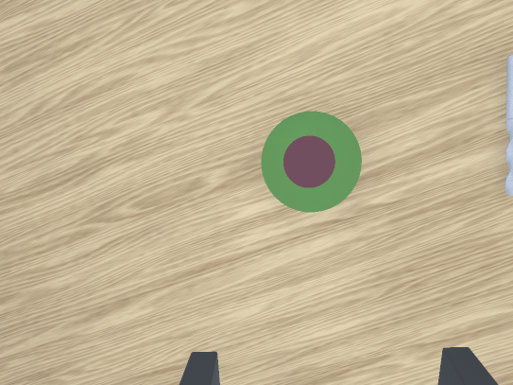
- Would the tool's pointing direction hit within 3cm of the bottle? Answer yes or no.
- yes
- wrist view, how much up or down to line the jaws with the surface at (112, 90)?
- It's 4.6cm up.
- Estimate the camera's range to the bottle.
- Looks like 24.0cm.
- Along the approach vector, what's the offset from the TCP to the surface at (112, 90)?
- 34.2cm ahead.
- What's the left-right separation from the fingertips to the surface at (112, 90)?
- I'd say 16.6cm left.
